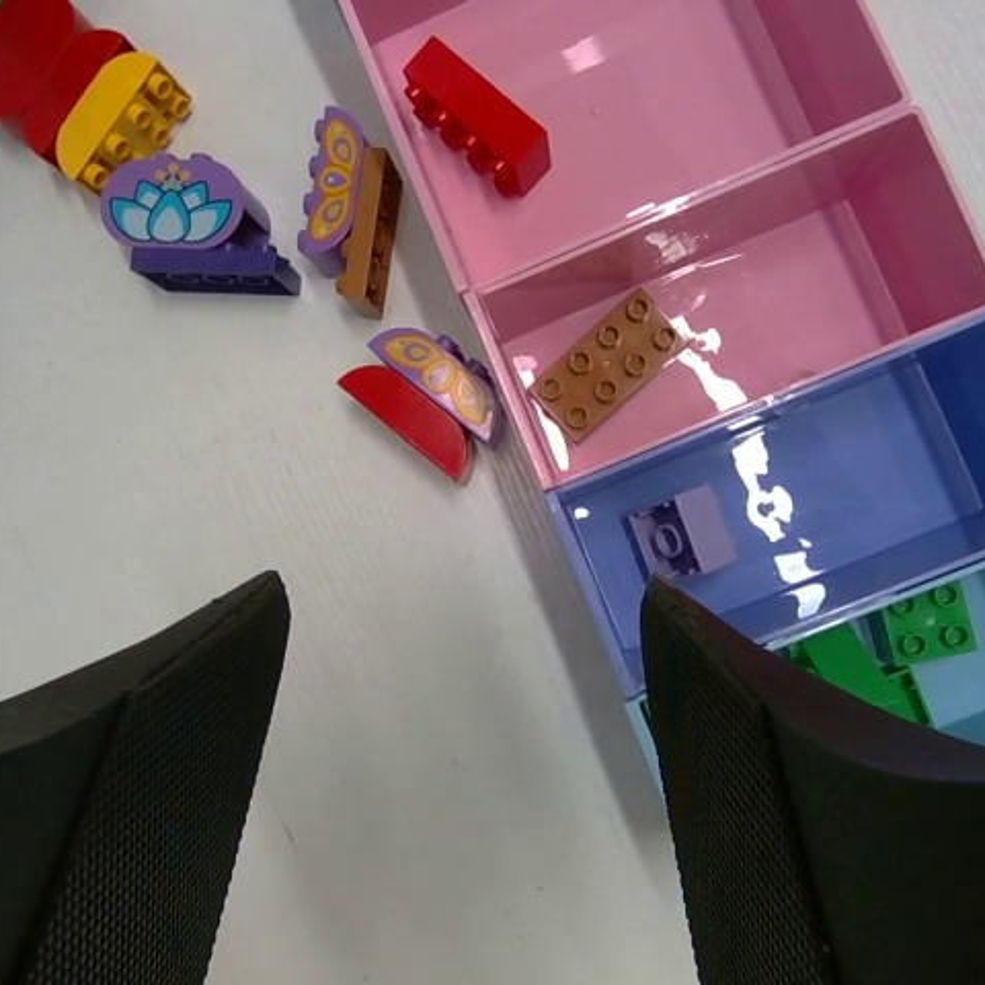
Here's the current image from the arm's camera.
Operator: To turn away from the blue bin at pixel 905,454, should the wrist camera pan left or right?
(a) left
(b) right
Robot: a
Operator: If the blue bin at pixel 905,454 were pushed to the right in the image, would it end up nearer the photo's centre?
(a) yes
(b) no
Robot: b
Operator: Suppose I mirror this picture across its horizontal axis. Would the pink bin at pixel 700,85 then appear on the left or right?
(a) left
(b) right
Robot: b
